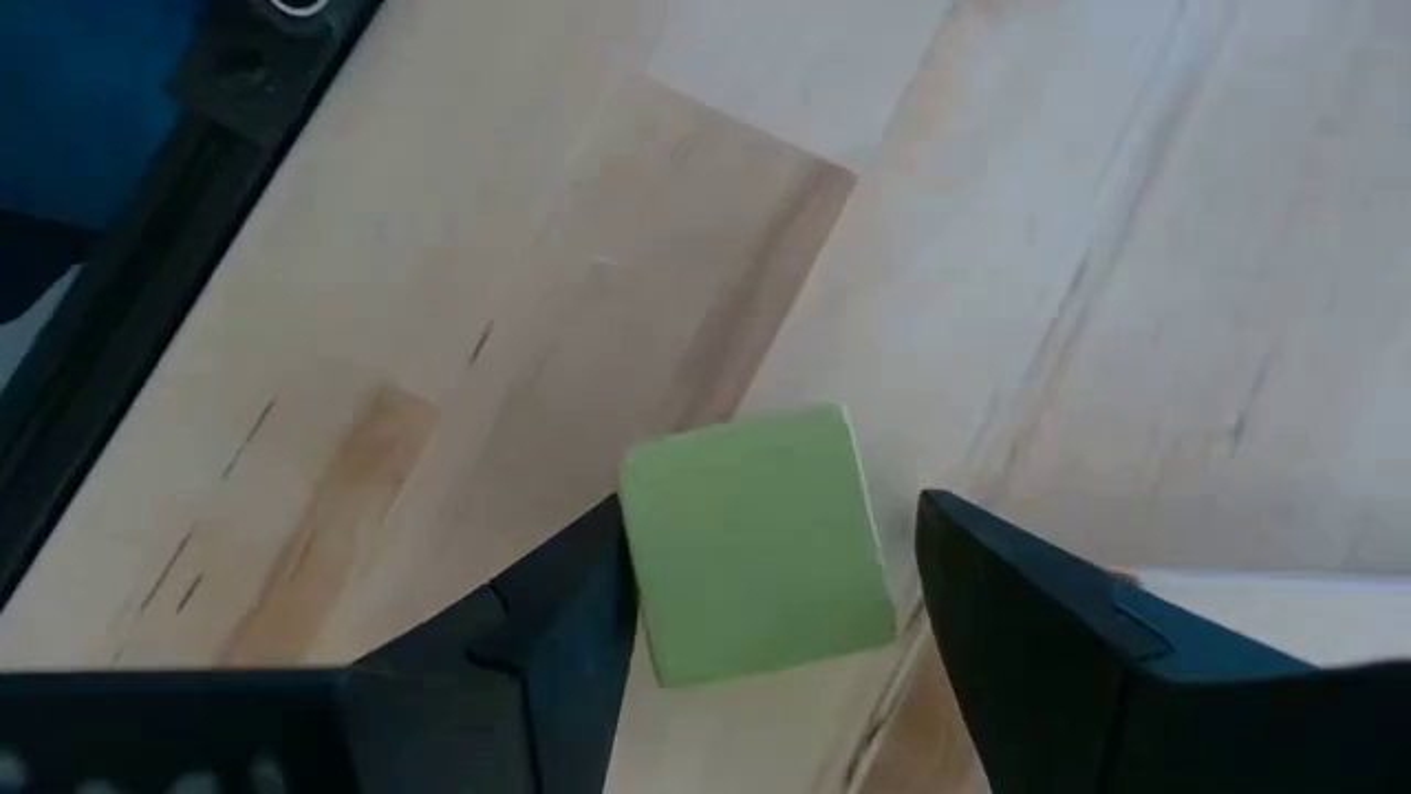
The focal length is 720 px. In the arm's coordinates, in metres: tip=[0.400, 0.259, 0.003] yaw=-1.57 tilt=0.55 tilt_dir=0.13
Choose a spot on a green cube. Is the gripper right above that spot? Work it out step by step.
Green cube: pixel (752, 537)
Going straight down, the gripper lands at: (787, 519)
Gap right in the image ≈ -0.004 m
Gap up in the image ≈ -0.003 m
Image right, in the arm's axes = (cos(yaw), sin(yaw)) = (cos(-1.57), sin(-1.57)) = (0.001, -1.000)
Image up, in the arm's axes = (-sin(yaw), cos(yaw)) = (1.000, 0.001)
Move = gap right · image right + gap up · image up = -0.004 · (0.001, -1.000) + (-0.003) · (1.000, 0.001) = (-0.003, 0.004) m
Goal = tip + move = (0.400, 0.259) + (-0.003, 0.004) = (0.397, 0.263) m
Distance to move = √((-0.003)² + 0.004²) = 0.005 m
Lined up (within 0.02 m)? 0.005 < 0.02, so yes
